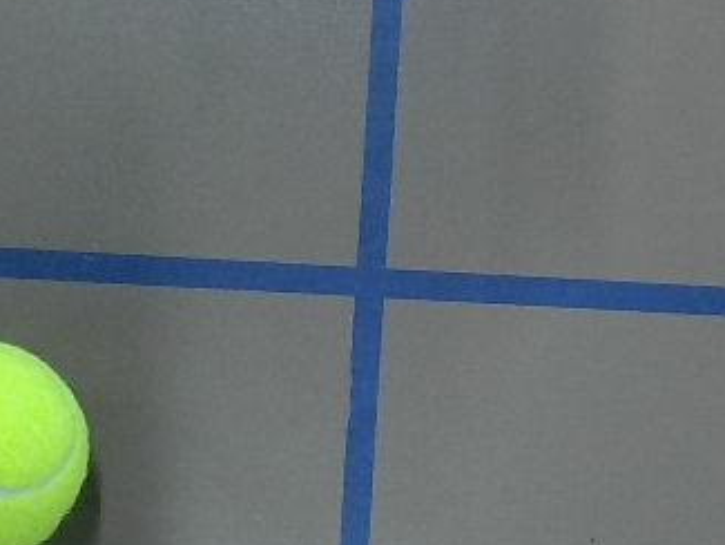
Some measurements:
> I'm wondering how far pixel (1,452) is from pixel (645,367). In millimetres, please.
About 213 millimetres.
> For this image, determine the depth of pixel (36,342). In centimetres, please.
I'd estimate 34 centimetres.
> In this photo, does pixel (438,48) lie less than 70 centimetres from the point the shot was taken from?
yes
